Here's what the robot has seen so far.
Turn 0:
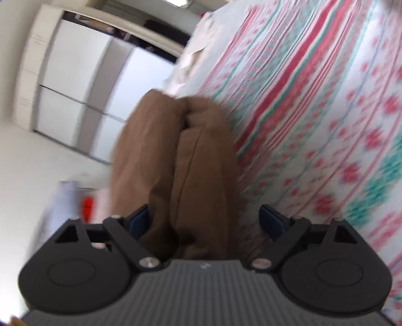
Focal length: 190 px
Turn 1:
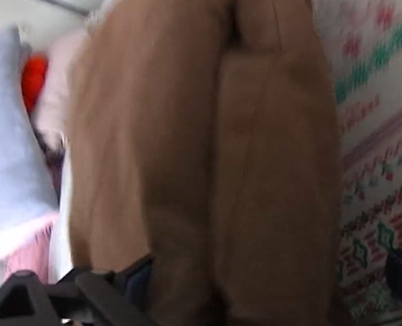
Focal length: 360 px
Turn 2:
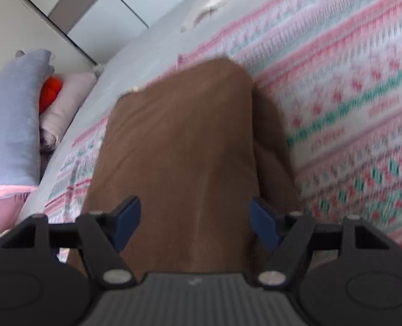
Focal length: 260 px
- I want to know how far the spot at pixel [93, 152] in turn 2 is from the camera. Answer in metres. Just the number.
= 0.69
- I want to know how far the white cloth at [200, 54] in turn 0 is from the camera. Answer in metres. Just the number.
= 0.61
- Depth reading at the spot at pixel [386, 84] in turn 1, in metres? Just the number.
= 0.17
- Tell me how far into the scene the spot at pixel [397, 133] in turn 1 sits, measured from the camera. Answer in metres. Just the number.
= 0.16
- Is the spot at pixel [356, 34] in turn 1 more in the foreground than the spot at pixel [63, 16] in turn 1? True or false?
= true
